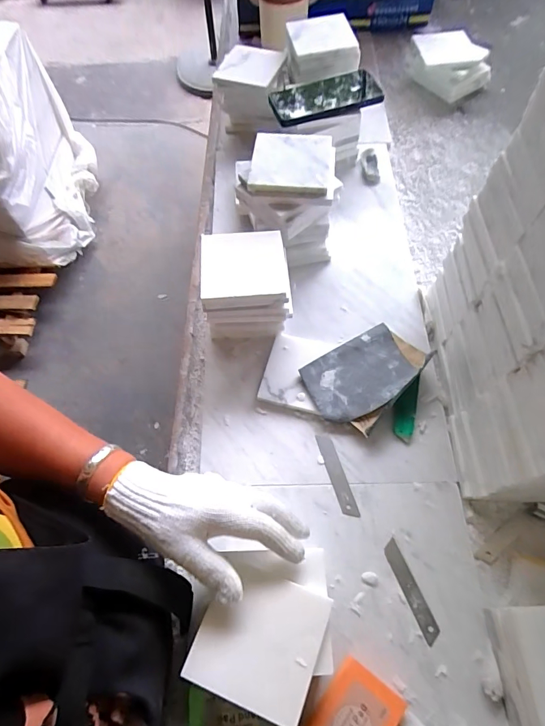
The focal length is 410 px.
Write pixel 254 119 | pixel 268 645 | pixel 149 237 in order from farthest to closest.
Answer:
pixel 149 237 → pixel 254 119 → pixel 268 645

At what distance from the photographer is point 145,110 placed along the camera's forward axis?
7.075ft

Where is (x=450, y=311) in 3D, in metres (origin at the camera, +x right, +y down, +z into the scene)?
(0.230, -0.062, 0.544)

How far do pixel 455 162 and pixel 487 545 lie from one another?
65.7cm

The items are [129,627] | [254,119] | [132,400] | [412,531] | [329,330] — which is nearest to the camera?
[129,627]

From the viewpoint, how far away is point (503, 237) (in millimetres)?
414

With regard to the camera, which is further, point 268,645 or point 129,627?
point 268,645

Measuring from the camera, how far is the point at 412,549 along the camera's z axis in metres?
0.432

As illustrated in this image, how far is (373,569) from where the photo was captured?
16.64 inches

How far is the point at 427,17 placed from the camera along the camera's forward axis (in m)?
0.955

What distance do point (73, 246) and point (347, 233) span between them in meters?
1.391

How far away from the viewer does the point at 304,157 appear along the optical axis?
55.6 centimetres

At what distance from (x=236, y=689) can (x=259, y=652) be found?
3.2 centimetres

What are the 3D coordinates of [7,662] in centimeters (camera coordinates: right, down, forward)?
(-11.6, 13.2, 16.4)

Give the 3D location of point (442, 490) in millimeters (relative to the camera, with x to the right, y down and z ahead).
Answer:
(197, 151, 467)

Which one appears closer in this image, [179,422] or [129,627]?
[129,627]

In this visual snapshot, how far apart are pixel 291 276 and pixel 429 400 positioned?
267 millimetres

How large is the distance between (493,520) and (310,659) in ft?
0.896

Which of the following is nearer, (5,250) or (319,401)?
(319,401)

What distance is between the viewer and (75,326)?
1.616m

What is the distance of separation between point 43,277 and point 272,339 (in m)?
1.356

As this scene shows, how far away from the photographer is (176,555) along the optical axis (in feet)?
1.042

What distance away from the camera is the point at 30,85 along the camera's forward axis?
1.524m
